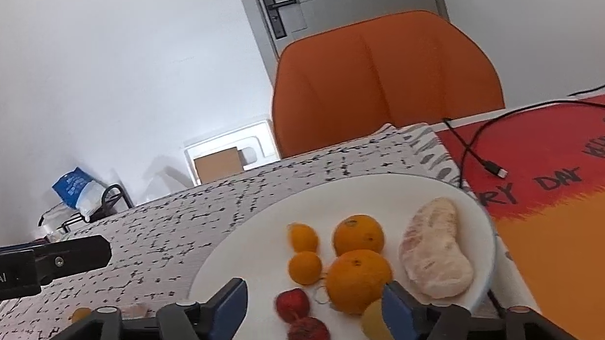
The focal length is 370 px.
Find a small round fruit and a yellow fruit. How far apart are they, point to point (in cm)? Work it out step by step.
Small round fruit: at (360, 230), depth ≈ 24.9 cm
Yellow fruit: at (357, 277), depth ≈ 20.6 cm
Difference across the image ≈ 2.4 cm
Depth difference = 24.9 − 20.6 = 4.3 cm
Straight-line distance = √(difference across the image² + depth difference²) = √(2.4² + 4.3²) = 4.9 cm
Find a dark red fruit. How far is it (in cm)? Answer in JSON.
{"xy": [308, 334], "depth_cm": 19.5}
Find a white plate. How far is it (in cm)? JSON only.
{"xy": [257, 252], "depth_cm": 28.8}
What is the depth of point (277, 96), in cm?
68.7
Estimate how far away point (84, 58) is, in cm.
155.4
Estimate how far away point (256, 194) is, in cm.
43.7
